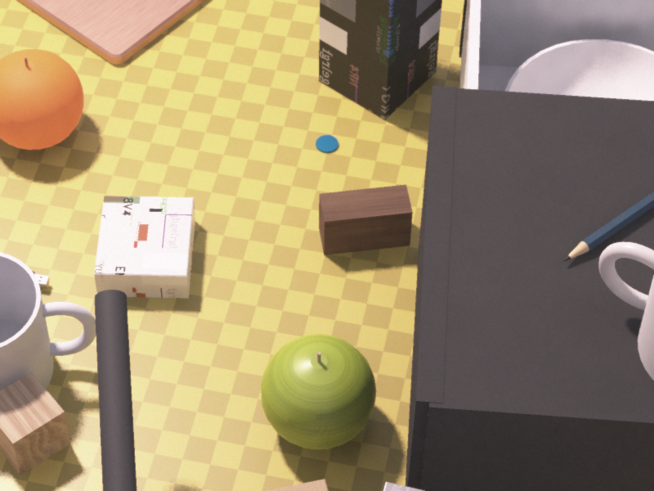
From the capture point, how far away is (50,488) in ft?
4.141

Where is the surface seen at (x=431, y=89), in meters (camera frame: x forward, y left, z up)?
(1.510, -0.089, 0.134)

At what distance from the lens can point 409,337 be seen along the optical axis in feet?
4.424

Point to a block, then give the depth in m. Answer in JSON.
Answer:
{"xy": [365, 219], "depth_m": 1.369}

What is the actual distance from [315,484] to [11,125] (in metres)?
0.416

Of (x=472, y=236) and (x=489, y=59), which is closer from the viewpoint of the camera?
(x=472, y=236)

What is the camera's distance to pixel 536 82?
144.6cm

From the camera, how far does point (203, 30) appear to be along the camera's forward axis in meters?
1.550

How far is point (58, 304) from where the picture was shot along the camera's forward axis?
1.269m

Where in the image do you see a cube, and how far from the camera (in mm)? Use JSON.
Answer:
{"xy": [30, 424], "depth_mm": 1245}

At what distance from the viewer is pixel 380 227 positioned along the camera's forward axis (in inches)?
54.30

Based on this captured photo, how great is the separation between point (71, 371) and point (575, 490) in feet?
1.313

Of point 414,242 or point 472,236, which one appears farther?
point 414,242

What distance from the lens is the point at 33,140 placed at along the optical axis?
142.3 cm

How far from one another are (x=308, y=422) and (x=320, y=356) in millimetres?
47

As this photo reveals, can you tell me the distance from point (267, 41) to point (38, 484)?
18.66 inches

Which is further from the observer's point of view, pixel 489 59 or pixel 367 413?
pixel 489 59

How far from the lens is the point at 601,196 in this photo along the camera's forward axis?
119.5 centimetres

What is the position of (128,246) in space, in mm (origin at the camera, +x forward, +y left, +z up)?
(1362, 154, -1)
